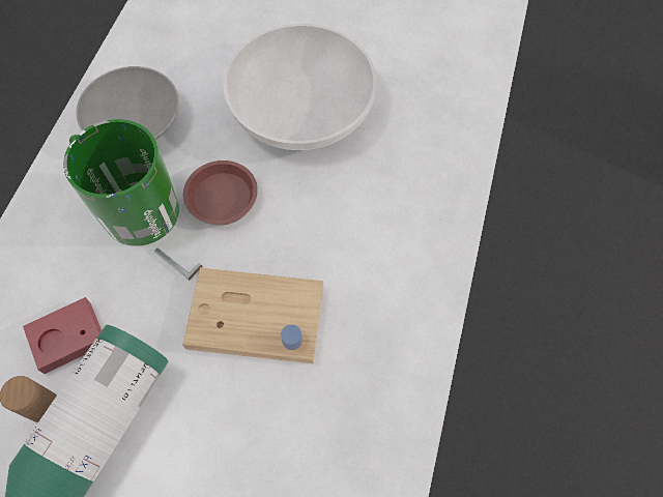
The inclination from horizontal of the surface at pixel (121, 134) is 90 degrees.
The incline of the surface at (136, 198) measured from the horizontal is 90 degrees.
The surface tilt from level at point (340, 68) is 35 degrees.
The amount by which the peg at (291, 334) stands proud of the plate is 2 centimeters.
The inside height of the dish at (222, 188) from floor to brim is 1 centimeter.
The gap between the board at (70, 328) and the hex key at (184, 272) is 8 centimeters.
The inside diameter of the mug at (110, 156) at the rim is 8 centimeters.
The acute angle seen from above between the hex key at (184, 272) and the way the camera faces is 51 degrees.
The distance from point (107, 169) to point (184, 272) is 14 centimeters.
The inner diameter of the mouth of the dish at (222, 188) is 7 centimeters.
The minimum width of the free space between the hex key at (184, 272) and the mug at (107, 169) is 1 centimeter.
